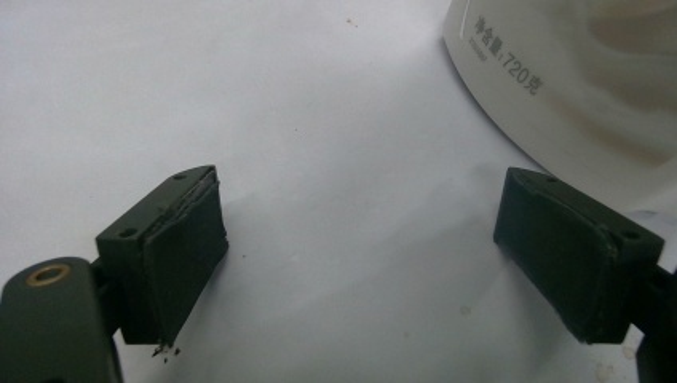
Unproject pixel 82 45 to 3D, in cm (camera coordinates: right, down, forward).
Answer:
(-10.0, -5.7, 13.4)

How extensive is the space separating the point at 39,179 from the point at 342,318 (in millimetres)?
105

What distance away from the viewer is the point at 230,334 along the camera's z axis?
9.2 cm

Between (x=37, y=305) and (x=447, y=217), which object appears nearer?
(x=37, y=305)

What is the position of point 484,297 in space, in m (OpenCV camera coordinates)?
(0.041, 0.030, 0.096)

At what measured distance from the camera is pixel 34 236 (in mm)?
102

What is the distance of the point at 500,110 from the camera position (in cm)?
11.6

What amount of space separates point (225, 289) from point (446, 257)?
63 mm

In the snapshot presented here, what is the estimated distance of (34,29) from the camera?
13.7 centimetres

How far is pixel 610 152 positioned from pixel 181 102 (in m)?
0.135

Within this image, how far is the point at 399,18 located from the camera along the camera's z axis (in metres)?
0.142

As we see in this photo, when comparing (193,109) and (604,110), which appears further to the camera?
(193,109)

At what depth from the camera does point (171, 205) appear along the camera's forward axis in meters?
0.071

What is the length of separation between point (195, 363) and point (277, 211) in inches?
1.80

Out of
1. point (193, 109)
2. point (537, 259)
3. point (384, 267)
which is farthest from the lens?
point (193, 109)

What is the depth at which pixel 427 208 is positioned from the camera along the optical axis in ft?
0.352

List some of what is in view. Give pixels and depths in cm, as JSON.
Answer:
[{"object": "white bottle", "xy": [575, 78], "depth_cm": 8.8}]

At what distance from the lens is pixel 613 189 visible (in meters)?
0.101
